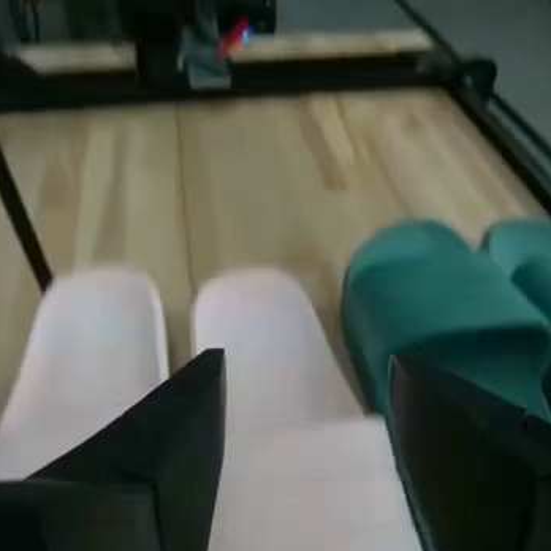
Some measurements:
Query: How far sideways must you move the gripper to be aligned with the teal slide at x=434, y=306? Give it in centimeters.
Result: 7.4 cm to the right, approximately.
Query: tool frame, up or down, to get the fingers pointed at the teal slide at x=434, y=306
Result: It's down in the gripper's frame.
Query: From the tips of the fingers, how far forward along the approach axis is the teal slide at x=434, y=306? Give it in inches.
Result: Still 6.0 in.
